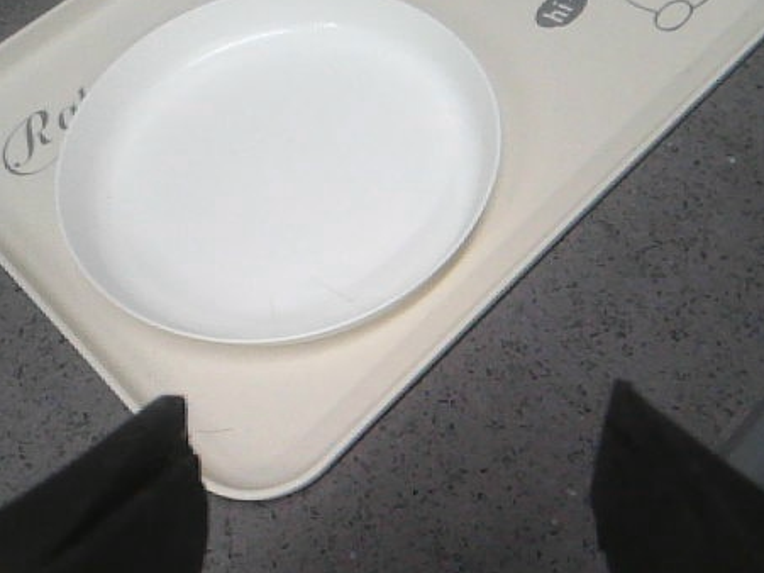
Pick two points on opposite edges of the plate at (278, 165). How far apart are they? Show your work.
Real size ≈ 18.6 cm
Opposite edges: (58, 164), (498, 164)
Size in pixels = 498 - 58 = 440 px
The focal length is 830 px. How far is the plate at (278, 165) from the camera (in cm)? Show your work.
Distance from the camera = focal length · real size / size in pixels = 830 · 18.6 / 440 = 35.1 cm
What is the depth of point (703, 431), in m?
0.287
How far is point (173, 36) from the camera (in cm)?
39.0
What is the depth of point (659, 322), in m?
0.309
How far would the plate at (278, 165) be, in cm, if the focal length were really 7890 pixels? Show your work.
Distance from the camera = focal length · real size / size in pixels = 7890 · 18.6 / 440 = 333.5 cm
